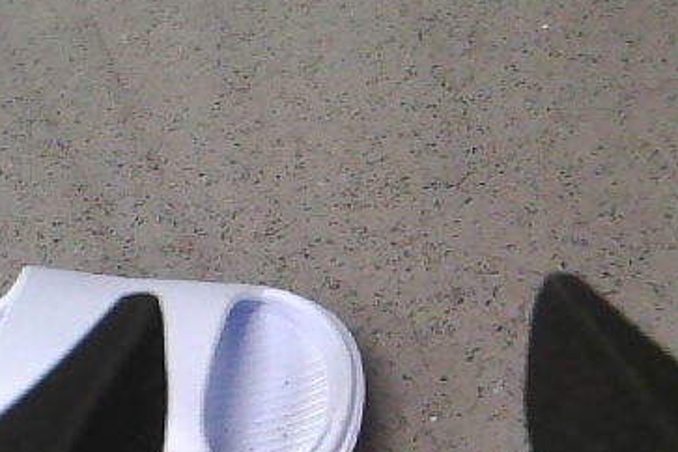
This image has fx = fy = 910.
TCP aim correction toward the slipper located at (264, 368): Left 1.1in, then down 5.3in.
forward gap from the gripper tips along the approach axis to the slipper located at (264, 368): 6.9in.
